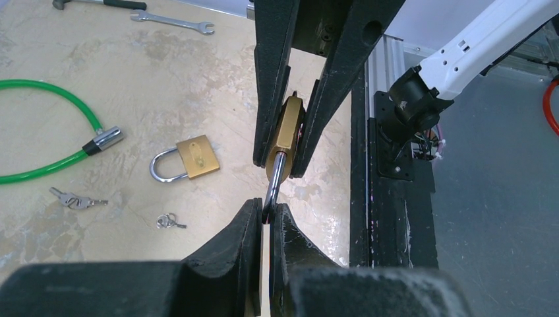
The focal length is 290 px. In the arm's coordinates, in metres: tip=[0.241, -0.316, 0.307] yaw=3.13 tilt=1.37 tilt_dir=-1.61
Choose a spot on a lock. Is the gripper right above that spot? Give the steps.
Lock: at (200, 163)
Going straight down, the gripper lands at: (269, 206)
Offset right in the image: about -0.085 m
Offset up in the image: about 0.168 m
Image right, in the arm's axes = (cos(yaw), sin(yaw)) = (cos(3.13), sin(3.13)) = (-1.000, 0.012)
Image up, in the arm's axes = (-sin(yaw), cos(yaw)) = (-0.012, -1.000)
Move = offset right * image right + offset up * image up = -0.085 * (-1.000, 0.012) + 0.168 * (-0.012, -1.000) = (0.083, -0.169) m
Goal = tip + move = (0.241, -0.316) + (0.083, -0.169) = (0.324, -0.485) m
Length of the move = sqrt(0.083^2 + (-0.169)^2) = 0.188 m
Lined up (within 0.02 m)? 0.188 >= 0.02, so no
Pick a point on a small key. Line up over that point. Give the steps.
Small key: at (165, 219)
Going straight down, the gripper lands at: (269, 206)
Offset right in the image: about -0.124 m
Offset up in the image: about 0.080 m, ignoring height (the point only appears below the landing spot because of the viewpoint)
Image right, in the arm's axes = (cos(yaw), sin(yaw)) = (cos(3.13), sin(3.13)) = (-1.000, 0.012)
Image up, in the arm's axes = (-sin(yaw), cos(yaw)) = (-0.012, -1.000)
Move = offset right * image right + offset up * image up = -0.124 * (-1.000, 0.012) + 0.080 * (-0.012, -1.000) = (0.123, -0.081) m
Goal = tip + move = (0.241, -0.316) + (0.123, -0.081) = (0.364, -0.397) m
Length of the move = sqrt(0.123^2 + (-0.081)^2) = 0.147 m
Lined up before moving (within 0.02 m)? 0.147 >= 0.02, so no
